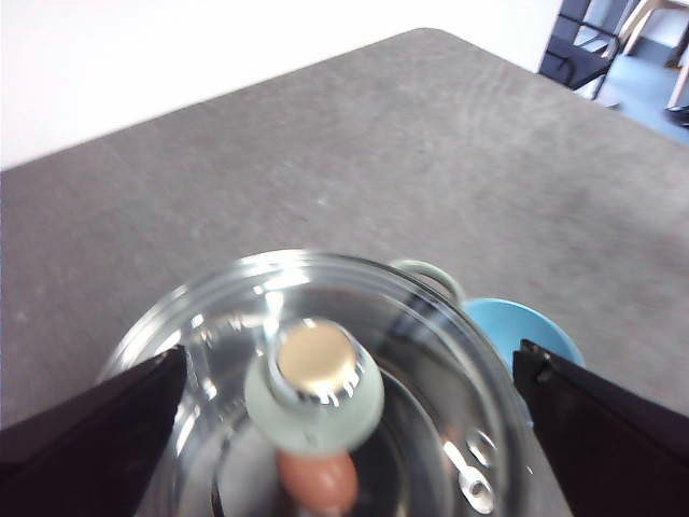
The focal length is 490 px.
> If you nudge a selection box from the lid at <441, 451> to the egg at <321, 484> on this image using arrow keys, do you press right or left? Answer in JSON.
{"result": "left"}
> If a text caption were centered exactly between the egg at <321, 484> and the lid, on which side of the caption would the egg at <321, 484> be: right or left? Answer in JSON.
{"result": "left"}
